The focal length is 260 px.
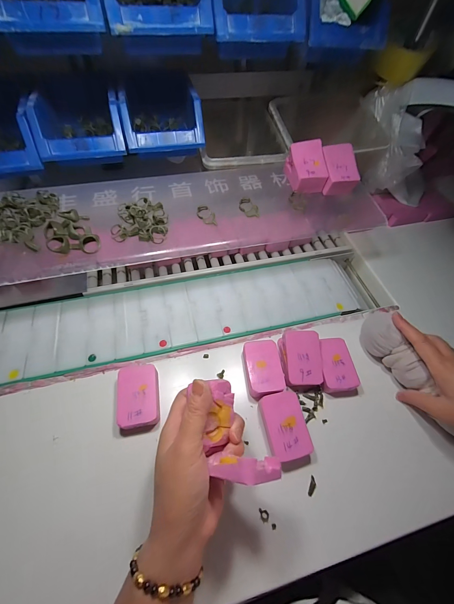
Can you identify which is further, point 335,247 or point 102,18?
point 335,247

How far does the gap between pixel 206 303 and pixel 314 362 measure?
18.2cm

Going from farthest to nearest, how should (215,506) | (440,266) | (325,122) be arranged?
(440,266)
(325,122)
(215,506)

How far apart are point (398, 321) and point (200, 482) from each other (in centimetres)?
31.1

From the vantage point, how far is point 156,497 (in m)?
0.22

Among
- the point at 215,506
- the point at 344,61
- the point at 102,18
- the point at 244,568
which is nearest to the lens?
the point at 215,506

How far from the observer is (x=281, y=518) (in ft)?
0.92

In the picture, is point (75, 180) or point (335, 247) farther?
point (75, 180)

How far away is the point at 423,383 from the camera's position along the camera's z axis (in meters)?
0.33

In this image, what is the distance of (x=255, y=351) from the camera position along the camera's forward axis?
1.188 feet

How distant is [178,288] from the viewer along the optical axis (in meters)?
0.43

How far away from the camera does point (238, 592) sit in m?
0.25

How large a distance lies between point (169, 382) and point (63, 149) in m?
0.38

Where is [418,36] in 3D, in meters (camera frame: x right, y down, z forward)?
(0.332, -0.462, 0.455)

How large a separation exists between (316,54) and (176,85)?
262mm

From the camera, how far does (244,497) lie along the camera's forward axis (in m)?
0.29

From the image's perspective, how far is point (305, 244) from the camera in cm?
51.5

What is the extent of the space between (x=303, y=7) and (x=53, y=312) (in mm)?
542

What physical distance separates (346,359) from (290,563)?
231mm

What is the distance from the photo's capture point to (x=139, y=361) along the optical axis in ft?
1.21

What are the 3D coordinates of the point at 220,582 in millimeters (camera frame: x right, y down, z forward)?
(-7, 273, 255)

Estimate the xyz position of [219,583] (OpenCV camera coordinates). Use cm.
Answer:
(-0.8, 27.4, 25.5)

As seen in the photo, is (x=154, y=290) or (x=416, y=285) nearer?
(x=154, y=290)
